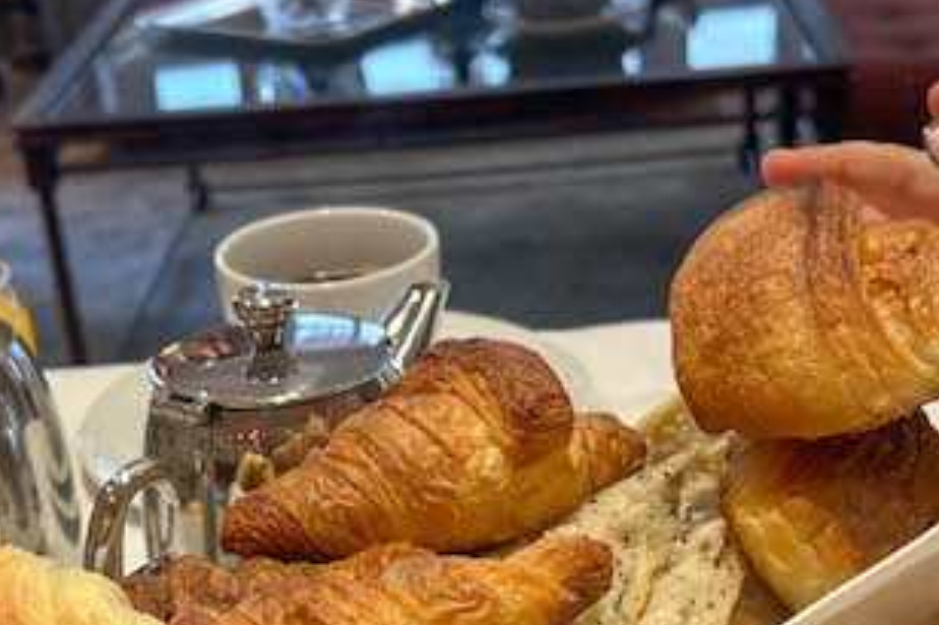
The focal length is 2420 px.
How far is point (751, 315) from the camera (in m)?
0.652
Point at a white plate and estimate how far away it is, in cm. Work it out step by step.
Pixel: (129, 394)
Edges: (74, 431), (562, 346)
Apparent size = √((562 − 74)² + (431 − 346)²) = 495 px
True size ≈ 19.9 cm
Distance from the camera = focal length × true size / apparent size = 2420 × 19.9 / 495 = 97.3 cm
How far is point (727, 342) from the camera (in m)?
0.658
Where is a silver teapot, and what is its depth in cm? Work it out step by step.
Pixel: (248, 413)
Edges: (83, 544), (443, 282)
Apparent size = √((443 − 83)² + (544 − 282)²) = 445 px
True size ≈ 13.6 cm
Distance from the camera = focal length × true size / apparent size = 2420 × 13.6 / 445 = 74.0 cm
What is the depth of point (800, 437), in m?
0.661
